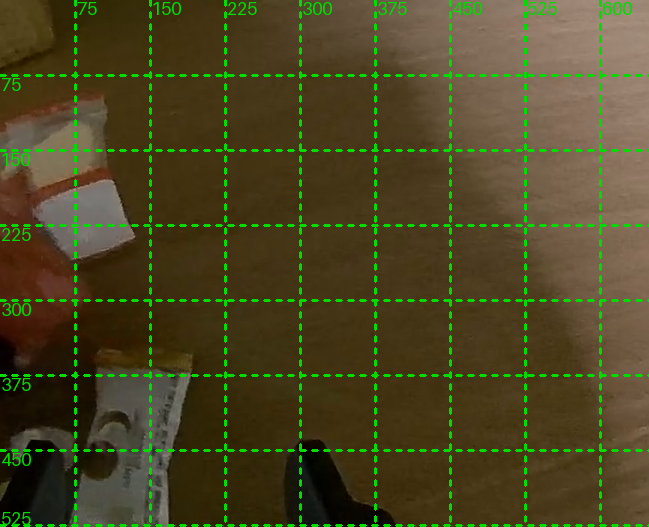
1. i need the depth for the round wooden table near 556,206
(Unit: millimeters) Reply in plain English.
About 173 mm from the camera.
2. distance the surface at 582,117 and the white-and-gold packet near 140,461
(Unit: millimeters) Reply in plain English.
That's roughly 174 mm.
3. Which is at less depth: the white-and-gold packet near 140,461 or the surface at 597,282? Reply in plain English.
The white-and-gold packet near 140,461 is nearer.
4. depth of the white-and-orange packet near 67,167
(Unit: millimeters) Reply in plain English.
Approximately 171 mm.
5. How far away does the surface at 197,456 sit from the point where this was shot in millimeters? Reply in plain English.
137 mm or so.
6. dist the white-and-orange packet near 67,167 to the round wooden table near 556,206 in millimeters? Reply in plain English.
It comes to 149 mm.
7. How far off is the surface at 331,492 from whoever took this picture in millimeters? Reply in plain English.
Its depth is about 94 mm.
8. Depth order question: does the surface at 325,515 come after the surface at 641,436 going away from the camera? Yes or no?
No
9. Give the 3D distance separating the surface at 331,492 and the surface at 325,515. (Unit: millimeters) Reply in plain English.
6 mm or so.
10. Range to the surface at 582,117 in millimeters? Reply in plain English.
Around 191 mm.
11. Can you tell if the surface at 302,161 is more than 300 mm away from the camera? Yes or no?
No
